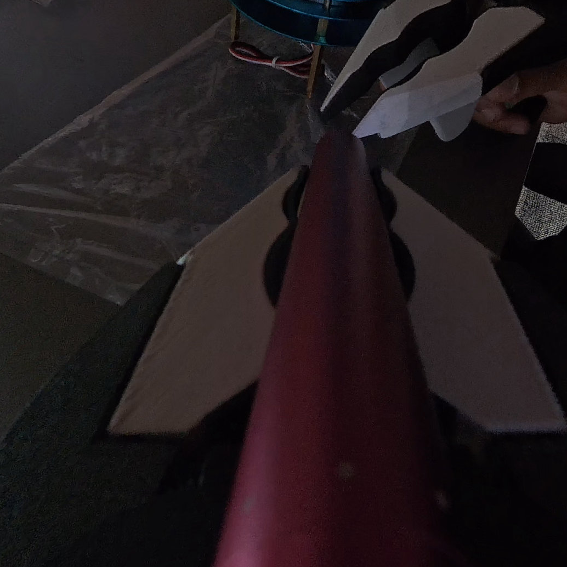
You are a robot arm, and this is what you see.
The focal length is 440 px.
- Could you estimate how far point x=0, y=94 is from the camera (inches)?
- around 10.0 in
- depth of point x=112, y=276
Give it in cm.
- around 21.1 cm
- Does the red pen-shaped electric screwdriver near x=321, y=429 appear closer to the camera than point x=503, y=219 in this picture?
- yes
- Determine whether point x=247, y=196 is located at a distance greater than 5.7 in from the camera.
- yes
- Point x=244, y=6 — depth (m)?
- around 0.245 m
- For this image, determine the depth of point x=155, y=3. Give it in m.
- around 0.313 m
